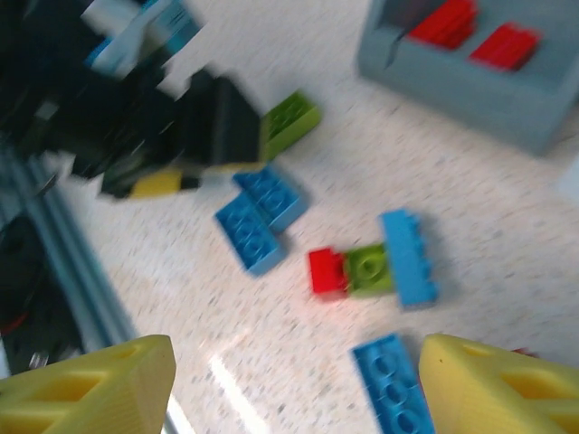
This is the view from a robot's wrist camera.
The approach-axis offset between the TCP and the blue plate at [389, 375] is 0.079 meters.
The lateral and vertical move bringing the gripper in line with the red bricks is 0.162 meters right and 0.074 meters up.
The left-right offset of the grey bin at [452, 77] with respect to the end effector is 0.108 meters right.
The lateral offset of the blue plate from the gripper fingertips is 0.057 meters right.
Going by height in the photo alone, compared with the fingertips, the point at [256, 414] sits lower.
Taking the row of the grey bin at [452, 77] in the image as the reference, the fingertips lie below it.
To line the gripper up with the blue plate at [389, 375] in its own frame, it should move 0.057 meters right and 0.103 meters down.
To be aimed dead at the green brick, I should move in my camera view up.
